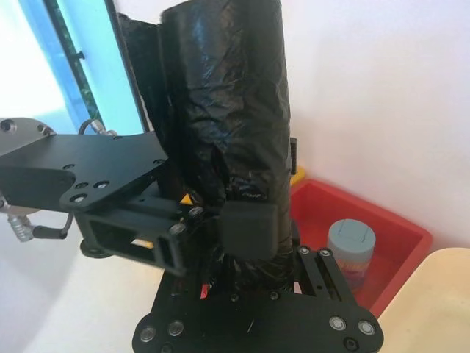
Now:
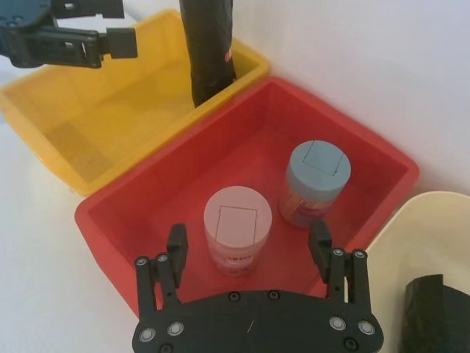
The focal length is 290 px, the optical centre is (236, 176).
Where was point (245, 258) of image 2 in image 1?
hidden
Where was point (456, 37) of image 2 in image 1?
[425, 146]
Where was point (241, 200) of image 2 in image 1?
hidden
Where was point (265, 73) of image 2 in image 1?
[303, 177]
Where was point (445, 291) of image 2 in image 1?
out of view
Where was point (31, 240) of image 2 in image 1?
[134, 307]
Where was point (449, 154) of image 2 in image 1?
[451, 223]
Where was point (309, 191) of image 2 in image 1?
[346, 254]
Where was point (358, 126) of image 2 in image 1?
[377, 209]
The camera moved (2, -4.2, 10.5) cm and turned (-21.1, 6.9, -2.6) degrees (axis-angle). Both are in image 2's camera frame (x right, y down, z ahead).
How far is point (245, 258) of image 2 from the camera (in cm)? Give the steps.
Same point in image 1: hidden, so can't triangulate
Depth by eye ≈ 21.7 cm
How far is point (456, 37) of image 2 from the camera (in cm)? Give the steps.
Same point in image 1: (425, 146)
Lens distortion: small
Corrected for the turn = (425, 146) rotated by (21.1, -6.9, 2.6) degrees = (399, 44)
Shift in x = 399 − 456 = -57 px
Pixels from centre = 399 − 236 = 163 px
Depth = (focal length × move right − pixels from centre × move ahead) / shift = (290 × 2 − 163 × 10.5) / (-57) = (580 − 1711.5) / (-57) = -1131.5 / (-57) = 19.9 cm
